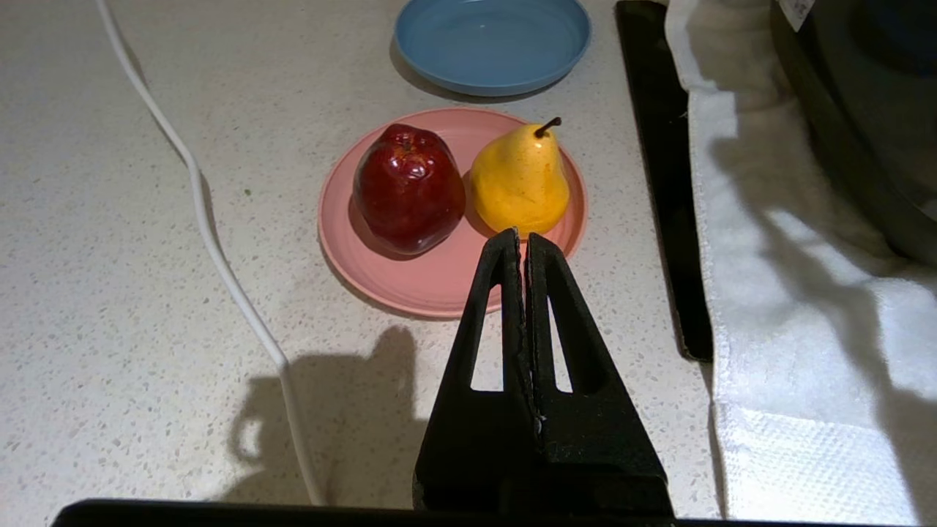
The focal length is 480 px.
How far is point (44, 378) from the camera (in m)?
0.28
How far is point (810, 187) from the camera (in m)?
0.34
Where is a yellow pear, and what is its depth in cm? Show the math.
Position in the image: (520, 179)
Edge pixels: (471, 186), (566, 174)
Apparent size = √((566 − 471)² + (186 − 174)²) = 96 px
True size ≈ 6.3 cm
Depth = focal length × true size / apparent size = 480 × 6.3 / 96 = 31.5 cm
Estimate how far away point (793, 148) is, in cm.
36.1
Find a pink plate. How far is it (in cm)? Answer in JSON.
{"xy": [439, 285], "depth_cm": 31.3}
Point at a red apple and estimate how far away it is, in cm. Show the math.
Position in the image: (406, 186)
Edge pixels: (367, 152), (454, 230)
Apparent size = √((454 − 367)² + (230 − 152)²) = 117 px
True size ≈ 7.4 cm
Depth = focal length × true size / apparent size = 480 × 7.4 / 117 = 30.4 cm
